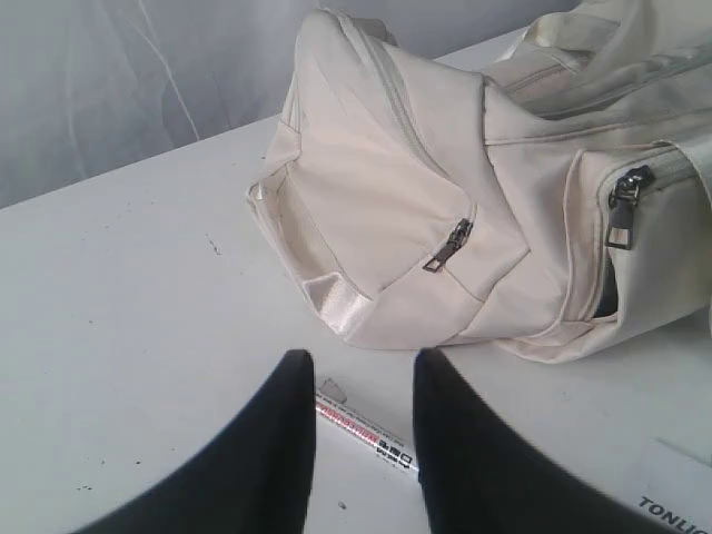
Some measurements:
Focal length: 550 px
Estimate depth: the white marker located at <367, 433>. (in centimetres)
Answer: 29.0
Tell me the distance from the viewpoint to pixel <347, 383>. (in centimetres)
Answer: 32.5
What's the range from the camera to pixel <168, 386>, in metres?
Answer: 0.349
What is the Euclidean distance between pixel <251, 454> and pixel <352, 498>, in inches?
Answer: 8.2
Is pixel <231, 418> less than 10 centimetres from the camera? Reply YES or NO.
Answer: NO
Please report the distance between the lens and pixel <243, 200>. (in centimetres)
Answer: 55.7
